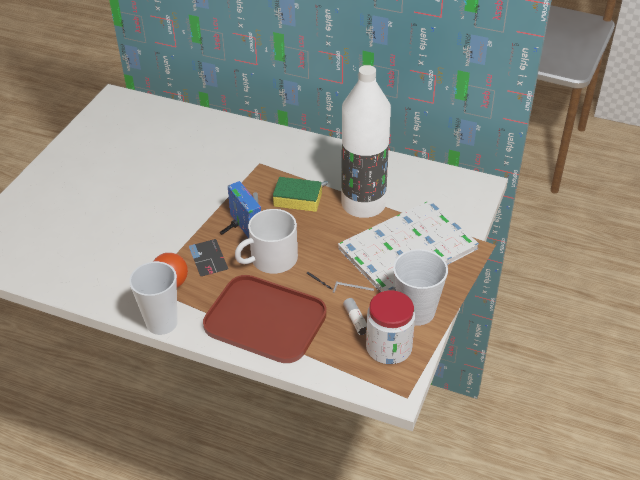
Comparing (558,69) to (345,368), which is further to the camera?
(558,69)

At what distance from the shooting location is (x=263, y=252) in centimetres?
162.8

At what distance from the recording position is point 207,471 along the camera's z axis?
92.35 inches

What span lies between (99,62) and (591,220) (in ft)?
6.734

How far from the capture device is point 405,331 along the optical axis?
57.20 inches

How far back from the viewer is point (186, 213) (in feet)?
5.850

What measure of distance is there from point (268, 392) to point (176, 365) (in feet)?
0.934

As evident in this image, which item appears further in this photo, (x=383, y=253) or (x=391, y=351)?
(x=383, y=253)

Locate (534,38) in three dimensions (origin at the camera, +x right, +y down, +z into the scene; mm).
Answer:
(404, -380, 1705)

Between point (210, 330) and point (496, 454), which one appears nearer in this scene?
point (210, 330)

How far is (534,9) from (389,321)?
66.4 centimetres

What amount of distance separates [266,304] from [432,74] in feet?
1.989

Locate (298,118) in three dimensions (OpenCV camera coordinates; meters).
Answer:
(-0.049, -0.277, 2.063)

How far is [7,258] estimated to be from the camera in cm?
170.0

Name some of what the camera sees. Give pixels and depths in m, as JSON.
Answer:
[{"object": "sponge", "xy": [297, 194], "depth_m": 1.769}, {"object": "cup", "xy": [159, 304], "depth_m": 1.497}]

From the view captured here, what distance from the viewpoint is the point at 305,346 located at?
1522 mm

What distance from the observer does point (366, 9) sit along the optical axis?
1.803 m

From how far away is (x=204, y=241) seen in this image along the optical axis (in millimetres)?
1725
